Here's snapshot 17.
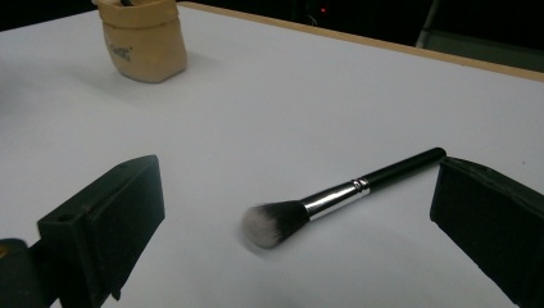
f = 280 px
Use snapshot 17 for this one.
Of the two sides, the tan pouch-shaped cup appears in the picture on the left.
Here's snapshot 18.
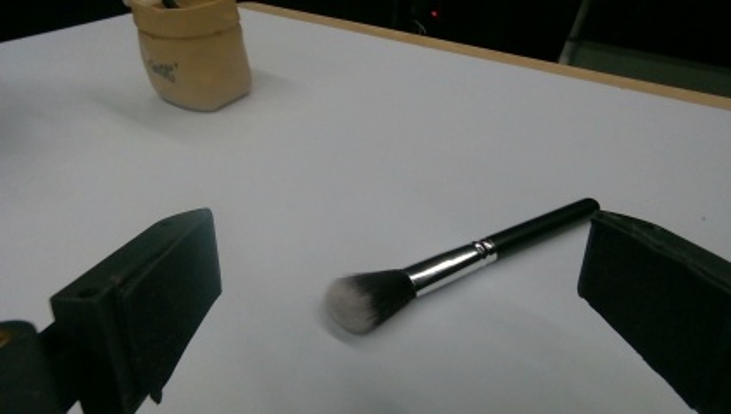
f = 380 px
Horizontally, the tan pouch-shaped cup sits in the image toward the left.
